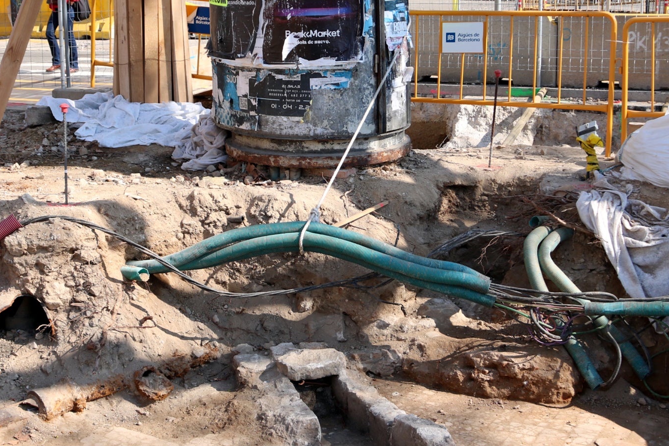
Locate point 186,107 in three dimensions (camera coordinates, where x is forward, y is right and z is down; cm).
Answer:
(894, -142, -111)

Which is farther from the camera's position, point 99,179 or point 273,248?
point 99,179

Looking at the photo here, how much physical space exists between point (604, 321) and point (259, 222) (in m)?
2.34

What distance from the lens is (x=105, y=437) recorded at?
5.24m

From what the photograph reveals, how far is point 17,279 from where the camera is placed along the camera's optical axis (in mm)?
5967

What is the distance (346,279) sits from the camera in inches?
259

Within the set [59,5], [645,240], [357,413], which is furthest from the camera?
[59,5]

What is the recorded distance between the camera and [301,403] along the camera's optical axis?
5.38 metres

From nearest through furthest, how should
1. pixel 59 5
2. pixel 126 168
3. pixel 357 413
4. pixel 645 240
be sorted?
pixel 357 413 < pixel 645 240 < pixel 126 168 < pixel 59 5

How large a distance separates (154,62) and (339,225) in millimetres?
3319

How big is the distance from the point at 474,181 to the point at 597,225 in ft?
4.05

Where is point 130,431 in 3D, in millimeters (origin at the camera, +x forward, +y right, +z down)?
(5324, -1165, 1197)

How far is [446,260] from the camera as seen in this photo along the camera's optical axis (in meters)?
6.91

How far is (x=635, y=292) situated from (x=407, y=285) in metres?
1.46

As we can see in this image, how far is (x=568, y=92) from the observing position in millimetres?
11708

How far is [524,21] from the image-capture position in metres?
12.3

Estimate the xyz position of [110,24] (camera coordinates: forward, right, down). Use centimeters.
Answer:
(1426, -346, -306)

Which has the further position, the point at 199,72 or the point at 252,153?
the point at 199,72

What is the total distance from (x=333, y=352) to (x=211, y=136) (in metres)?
2.72

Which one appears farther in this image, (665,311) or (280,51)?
(280,51)

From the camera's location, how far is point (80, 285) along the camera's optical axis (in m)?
6.00

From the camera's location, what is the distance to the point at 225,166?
25.3 feet

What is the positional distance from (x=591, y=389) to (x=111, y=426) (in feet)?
9.81
